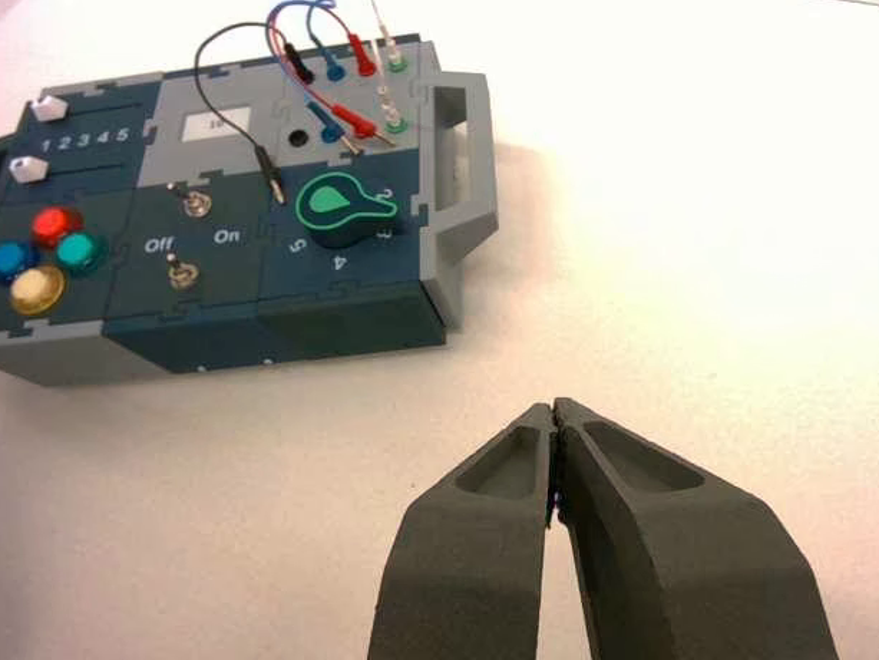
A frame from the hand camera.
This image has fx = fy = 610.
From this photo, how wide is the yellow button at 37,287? Around 3.1 centimetres.
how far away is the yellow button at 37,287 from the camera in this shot Around 37.8 centimetres.
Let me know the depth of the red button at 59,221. Around 39.8 centimetres.
